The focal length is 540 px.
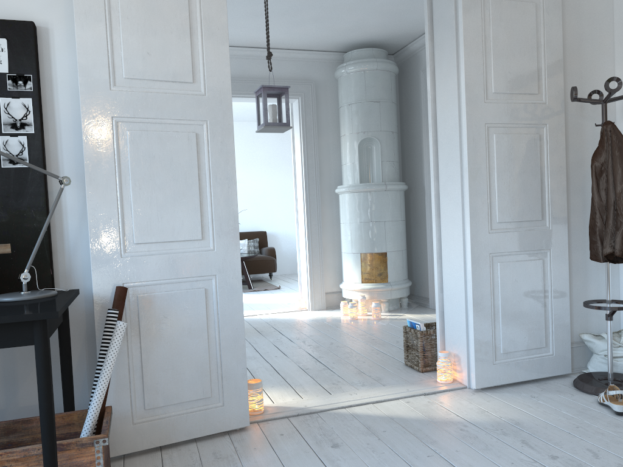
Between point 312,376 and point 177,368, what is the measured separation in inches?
48.1

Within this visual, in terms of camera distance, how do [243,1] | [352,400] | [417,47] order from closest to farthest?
1. [352,400]
2. [243,1]
3. [417,47]

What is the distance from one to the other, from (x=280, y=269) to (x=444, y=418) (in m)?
7.43

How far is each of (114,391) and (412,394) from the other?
158cm

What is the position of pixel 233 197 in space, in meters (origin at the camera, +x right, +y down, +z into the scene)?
(-0.37, -0.22, 2.56)

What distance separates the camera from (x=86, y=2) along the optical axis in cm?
225

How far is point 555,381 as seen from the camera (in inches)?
123

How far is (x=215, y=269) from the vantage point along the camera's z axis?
2525 millimetres

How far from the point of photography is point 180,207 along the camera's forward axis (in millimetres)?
2447

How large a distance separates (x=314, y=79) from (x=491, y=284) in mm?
3671

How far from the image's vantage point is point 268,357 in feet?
13.2

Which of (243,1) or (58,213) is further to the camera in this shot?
(243,1)

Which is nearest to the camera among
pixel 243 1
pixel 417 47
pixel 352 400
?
pixel 352 400

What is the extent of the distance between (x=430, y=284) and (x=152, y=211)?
3882mm

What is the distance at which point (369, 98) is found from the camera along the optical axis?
5.52 meters

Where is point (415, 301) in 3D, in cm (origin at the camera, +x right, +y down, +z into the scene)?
(117, 66, 605)

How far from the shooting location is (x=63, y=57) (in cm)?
239

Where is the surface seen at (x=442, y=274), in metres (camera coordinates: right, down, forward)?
(0.81, 0.19, 3.32)

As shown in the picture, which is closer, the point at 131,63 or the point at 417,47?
the point at 131,63

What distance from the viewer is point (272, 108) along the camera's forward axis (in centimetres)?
407

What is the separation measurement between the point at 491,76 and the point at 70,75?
2.15 m

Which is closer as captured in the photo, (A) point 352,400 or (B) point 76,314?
(B) point 76,314

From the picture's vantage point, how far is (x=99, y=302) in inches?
90.5
